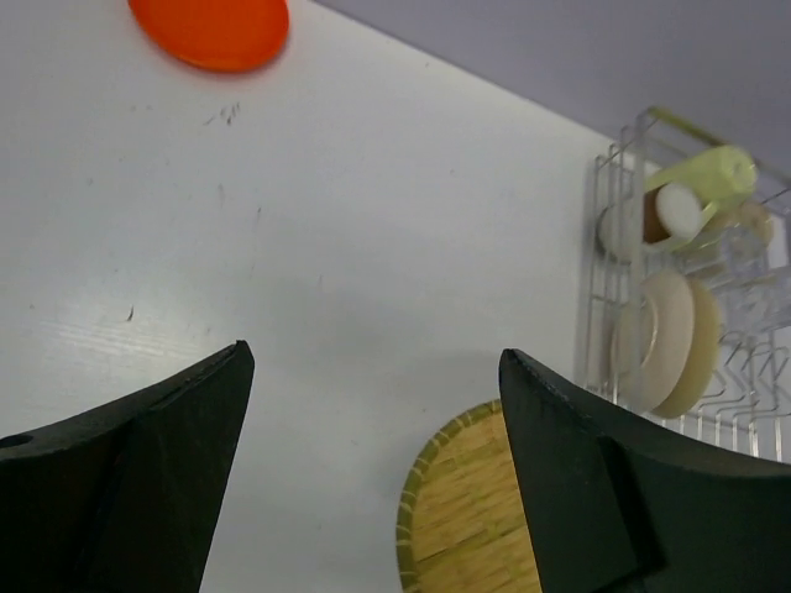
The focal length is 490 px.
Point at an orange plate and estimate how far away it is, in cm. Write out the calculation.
Pixel: (226, 36)
Endpoints: (148, 35), (286, 35)
Apparent size = 286 - 148 = 138 px
Real size ≈ 13.1 cm
Distance = focal length × real size / apparent size = 490 × 13.1 / 138 = 46.5 cm
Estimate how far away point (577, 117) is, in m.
0.638
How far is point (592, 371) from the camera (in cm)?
56.5
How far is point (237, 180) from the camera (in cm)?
46.0
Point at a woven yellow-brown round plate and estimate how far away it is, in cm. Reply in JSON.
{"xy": [462, 538], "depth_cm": 27.1}
